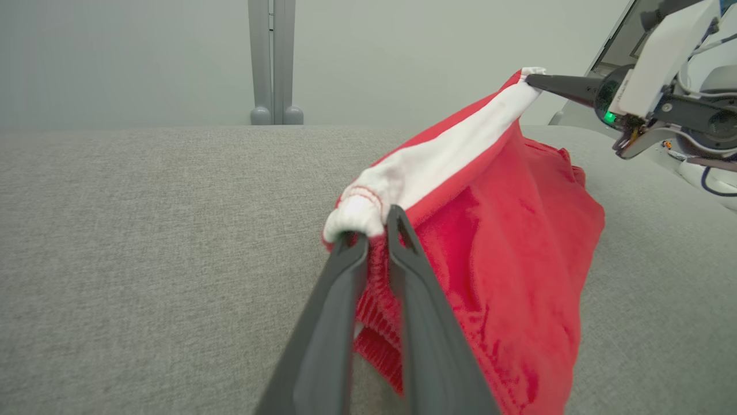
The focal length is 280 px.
Input: what is distance between the grey post at (283, 61) and the spot at pixel (475, 95)
1. 51.3 cm
2. 102.8 cm
Output: 1. 51.3 cm
Input: I'd like to know which is nearer the camera: the spot at pixel (162, 399) or the grey post at (283, 61).
1. the spot at pixel (162, 399)
2. the grey post at (283, 61)
Output: 1. the spot at pixel (162, 399)
Input: Along the viewing direction, how far away is the spot at pixel (194, 327)?
1. 6.3 cm
2. 3.2 cm
3. 12.5 cm
Output: 3. 12.5 cm
